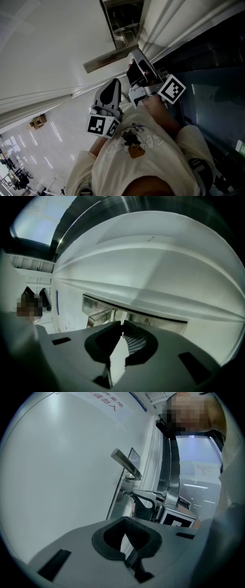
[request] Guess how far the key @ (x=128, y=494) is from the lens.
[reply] around 212 millimeters
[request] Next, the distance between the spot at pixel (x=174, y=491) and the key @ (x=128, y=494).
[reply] around 523 millimeters
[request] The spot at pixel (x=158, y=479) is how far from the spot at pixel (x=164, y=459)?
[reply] around 321 millimeters
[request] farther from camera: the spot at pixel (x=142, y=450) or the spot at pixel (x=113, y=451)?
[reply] the spot at pixel (x=142, y=450)
